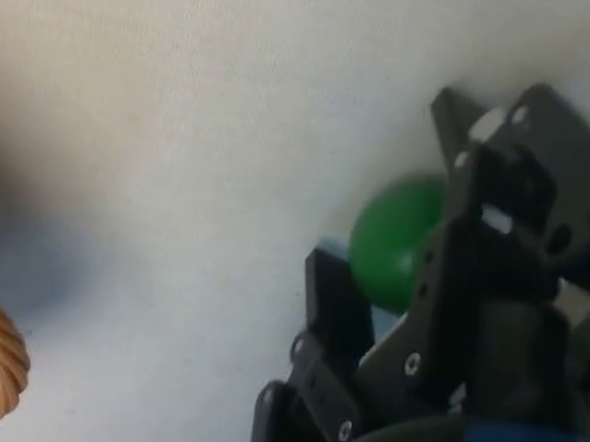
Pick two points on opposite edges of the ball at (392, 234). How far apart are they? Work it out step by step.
Actual size ≈ 4.4 cm
Edge pixels: (369, 300), (414, 175)
Size in pixels = √((414 − 369)² + (300 − 175)²) = 133 px
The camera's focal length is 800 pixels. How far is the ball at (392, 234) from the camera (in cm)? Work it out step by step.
Distance = focal length × actual size ÷ size in pixels = 800 × 4.4 ÷ 133 = 26.5 cm
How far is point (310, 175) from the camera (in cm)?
25.8
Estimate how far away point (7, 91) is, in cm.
23.1
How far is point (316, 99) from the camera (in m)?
0.240
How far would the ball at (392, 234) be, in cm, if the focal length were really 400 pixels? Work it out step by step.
Distance = focal length × actual size ÷ size in pixels = 400 × 4.4 ÷ 133 = 13.2 cm
